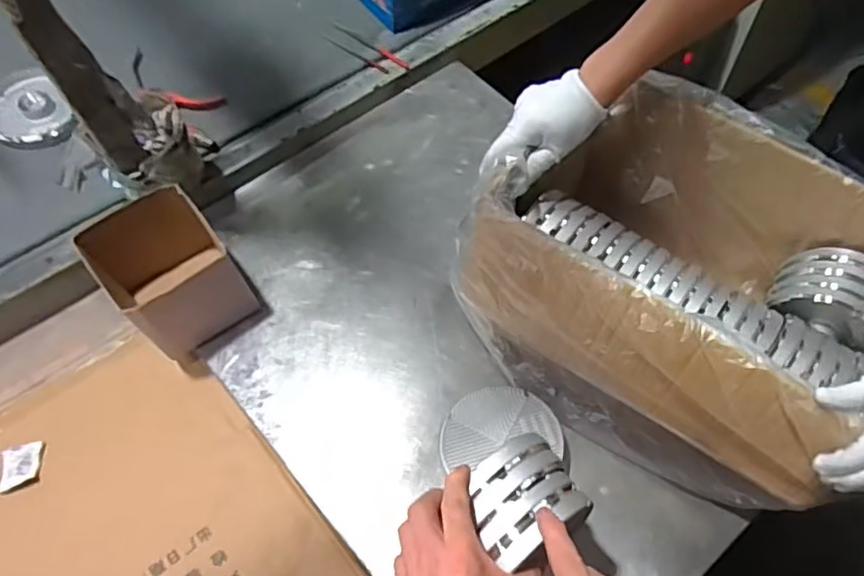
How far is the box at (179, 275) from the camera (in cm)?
74.0
